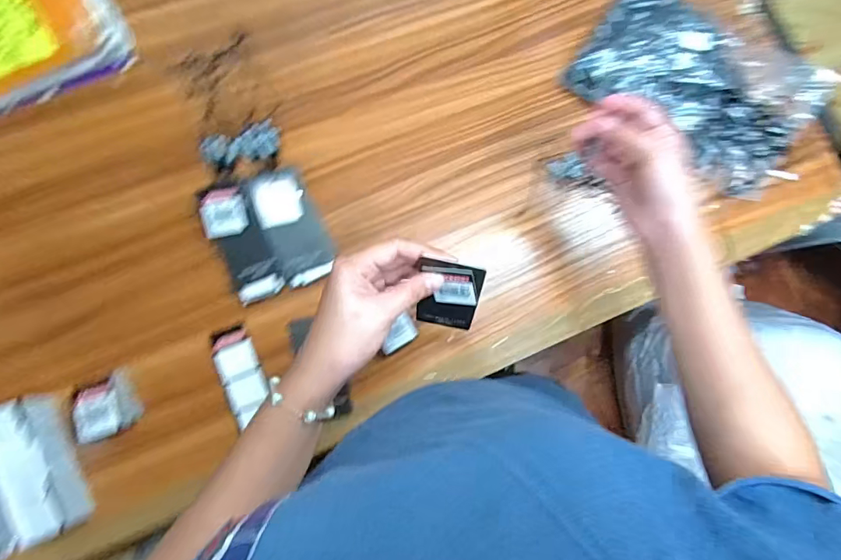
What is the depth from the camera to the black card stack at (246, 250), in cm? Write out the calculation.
Edge pixels: (209, 185), (265, 299)
True size across the view ≈ 13.3 cm
Size in pixels = sqrt((265 - 209)^2 + (299 - 185)^2) = 127 px
Focal length ≈ 480 px
Depth = focal length * true size / size in pixels = 480 * 13.3 / 127 = 50.3 cm
